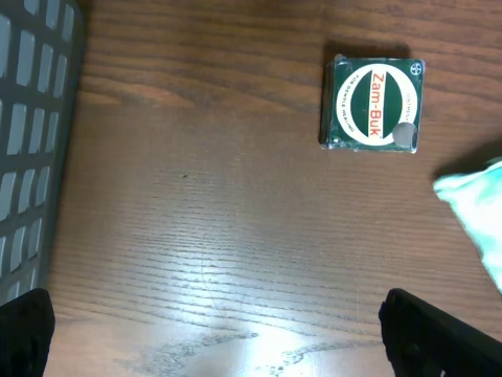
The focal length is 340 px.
Input: Where is the green Zam-Buk tin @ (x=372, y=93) left-right relative to the gripper fingers, and how far?
Output: 11.0 cm right
Input: Compute the distance along the gripper's forward axis from the finger tips to the green Zam-Buk tin.
Output: 16.8 cm
Input: which way in the cam pic up or down so the jaws face the green Zam-Buk tin
Output: up
